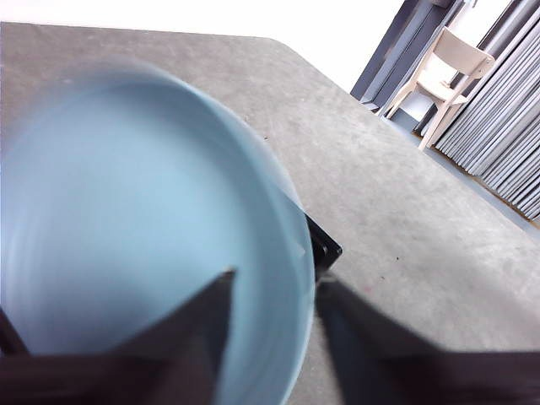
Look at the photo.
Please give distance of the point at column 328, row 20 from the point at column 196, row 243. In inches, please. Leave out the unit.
39.8

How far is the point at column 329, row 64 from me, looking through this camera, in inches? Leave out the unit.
46.8

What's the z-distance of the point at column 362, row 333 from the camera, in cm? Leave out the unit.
8.7

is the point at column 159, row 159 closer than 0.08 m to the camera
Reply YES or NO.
NO.

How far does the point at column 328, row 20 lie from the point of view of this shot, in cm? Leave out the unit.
101.5

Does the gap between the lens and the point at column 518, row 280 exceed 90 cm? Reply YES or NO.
NO.

